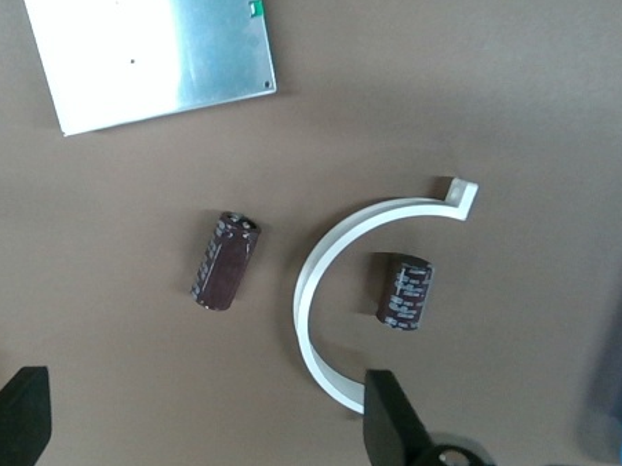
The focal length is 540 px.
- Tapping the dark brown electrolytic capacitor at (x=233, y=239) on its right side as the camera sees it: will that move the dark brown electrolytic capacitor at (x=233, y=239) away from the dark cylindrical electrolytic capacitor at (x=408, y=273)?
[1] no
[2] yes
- 2
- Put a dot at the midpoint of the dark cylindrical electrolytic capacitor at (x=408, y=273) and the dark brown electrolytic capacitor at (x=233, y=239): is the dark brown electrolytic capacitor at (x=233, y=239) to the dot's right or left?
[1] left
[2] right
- 1
